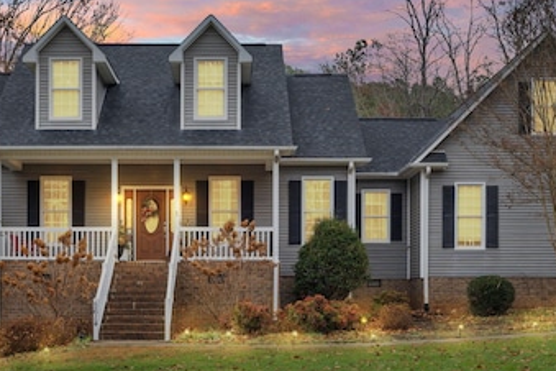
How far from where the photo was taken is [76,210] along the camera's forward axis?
24720mm

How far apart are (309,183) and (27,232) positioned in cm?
757

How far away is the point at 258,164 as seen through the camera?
82.4 ft

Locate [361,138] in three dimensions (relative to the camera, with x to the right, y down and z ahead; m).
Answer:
(2.32, -1.30, 25.09)

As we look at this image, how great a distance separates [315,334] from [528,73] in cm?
885

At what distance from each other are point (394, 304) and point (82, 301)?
748 centimetres

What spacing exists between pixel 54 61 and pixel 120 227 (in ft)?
15.7

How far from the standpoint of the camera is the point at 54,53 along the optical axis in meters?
23.8

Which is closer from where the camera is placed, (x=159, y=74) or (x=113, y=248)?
(x=113, y=248)

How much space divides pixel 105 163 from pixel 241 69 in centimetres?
453

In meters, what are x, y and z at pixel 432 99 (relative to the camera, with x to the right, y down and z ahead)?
(7.87, -4.40, 46.23)

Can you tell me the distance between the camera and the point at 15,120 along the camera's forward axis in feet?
79.0

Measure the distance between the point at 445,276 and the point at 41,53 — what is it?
1218cm

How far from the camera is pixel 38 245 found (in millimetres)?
21986

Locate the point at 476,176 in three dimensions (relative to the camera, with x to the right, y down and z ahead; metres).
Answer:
(5.36, -0.25, 24.49)

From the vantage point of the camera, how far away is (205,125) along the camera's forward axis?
78.9 feet

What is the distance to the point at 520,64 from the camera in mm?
22958

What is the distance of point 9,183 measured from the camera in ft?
80.9

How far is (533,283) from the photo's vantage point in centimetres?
2432
